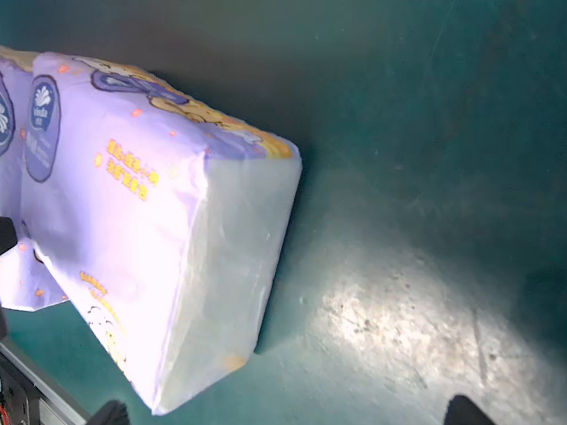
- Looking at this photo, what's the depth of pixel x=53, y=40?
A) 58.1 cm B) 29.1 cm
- B
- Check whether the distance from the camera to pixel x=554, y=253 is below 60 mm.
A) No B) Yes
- A
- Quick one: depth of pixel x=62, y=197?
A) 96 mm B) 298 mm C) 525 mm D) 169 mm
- D
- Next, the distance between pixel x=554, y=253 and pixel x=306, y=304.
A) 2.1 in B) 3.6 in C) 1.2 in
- B
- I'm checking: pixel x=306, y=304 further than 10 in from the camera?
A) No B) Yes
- A
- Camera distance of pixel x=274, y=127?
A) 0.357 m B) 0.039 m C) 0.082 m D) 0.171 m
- D
